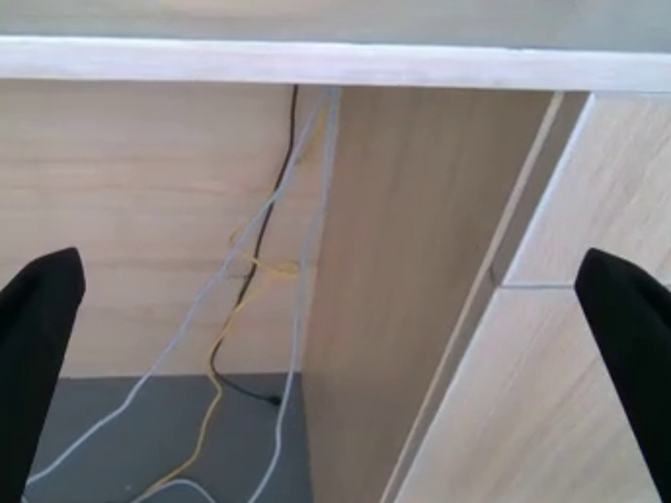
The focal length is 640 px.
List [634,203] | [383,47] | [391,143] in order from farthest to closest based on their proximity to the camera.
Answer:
1. [391,143]
2. [634,203]
3. [383,47]

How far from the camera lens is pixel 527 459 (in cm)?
55.0

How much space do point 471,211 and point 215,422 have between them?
85.3 centimetres

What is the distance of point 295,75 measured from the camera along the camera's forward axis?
0.951 ft

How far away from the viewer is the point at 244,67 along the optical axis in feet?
0.92

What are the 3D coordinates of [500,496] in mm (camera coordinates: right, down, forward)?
(152, 230, 599)

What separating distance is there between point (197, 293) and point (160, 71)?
0.82m

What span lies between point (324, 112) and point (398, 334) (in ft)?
1.19

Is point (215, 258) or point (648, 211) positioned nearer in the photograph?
point (648, 211)

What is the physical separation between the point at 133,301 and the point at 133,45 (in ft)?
2.82

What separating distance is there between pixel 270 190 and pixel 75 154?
27.2cm

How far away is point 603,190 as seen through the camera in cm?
38.5

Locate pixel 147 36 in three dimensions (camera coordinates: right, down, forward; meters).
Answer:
(-0.079, -0.088, 0.264)

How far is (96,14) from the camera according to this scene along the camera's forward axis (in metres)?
0.27

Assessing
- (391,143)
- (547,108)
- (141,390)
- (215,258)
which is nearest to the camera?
(547,108)

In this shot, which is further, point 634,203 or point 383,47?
point 634,203

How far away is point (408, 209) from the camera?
553 mm

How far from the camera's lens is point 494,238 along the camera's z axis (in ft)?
1.31

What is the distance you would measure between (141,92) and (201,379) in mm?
587

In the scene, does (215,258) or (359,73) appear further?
(215,258)

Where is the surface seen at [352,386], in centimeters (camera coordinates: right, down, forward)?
(1.6, 16.6, 77.1)

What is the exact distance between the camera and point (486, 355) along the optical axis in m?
0.44

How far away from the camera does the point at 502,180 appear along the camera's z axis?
38.7cm
